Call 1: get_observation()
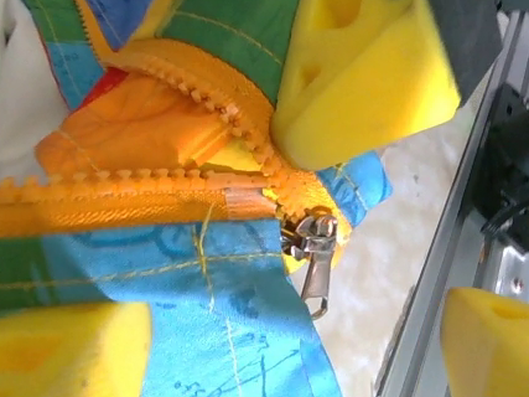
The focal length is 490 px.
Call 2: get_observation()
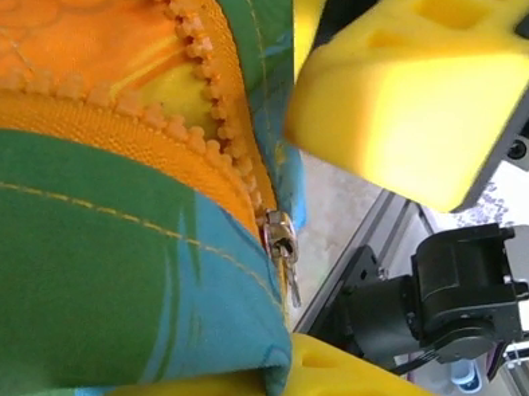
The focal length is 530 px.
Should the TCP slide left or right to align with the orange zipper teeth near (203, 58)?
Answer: Left.
